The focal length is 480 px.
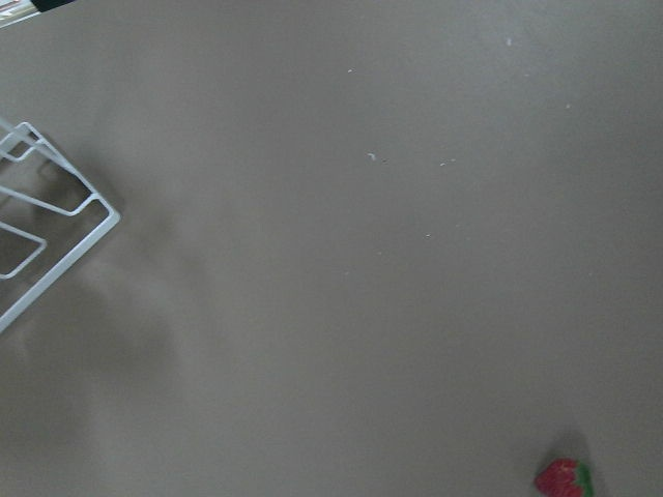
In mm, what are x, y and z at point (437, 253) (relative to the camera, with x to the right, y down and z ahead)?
(86, 1, 395)

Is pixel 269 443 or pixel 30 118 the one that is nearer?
pixel 269 443

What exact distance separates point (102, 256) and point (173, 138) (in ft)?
0.40

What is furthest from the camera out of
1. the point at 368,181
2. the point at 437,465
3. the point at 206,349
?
the point at 368,181

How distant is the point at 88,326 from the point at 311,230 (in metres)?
0.20

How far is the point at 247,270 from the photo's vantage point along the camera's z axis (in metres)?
0.40

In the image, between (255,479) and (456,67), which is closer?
(255,479)

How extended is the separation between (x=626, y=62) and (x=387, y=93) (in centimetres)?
21.3

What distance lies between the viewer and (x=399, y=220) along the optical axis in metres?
0.40

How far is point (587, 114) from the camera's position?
41.6 cm

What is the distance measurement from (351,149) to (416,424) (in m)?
0.23

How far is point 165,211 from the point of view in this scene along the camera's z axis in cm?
41.6

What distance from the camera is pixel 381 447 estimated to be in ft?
1.19

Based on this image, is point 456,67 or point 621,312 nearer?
point 621,312

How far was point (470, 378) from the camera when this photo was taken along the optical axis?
1.214 feet

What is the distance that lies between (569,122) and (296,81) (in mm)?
242

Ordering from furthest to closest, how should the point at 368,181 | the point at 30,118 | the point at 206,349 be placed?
the point at 30,118 > the point at 368,181 > the point at 206,349

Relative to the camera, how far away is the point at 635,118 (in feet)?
1.36

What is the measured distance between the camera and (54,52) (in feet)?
1.50

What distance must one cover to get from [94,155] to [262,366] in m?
0.24

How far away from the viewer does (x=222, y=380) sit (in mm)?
379

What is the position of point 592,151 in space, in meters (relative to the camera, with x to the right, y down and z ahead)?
(0.221, -0.085, 0.408)

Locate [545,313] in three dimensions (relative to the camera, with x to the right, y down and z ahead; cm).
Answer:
(16.8, 4.9, 37.9)
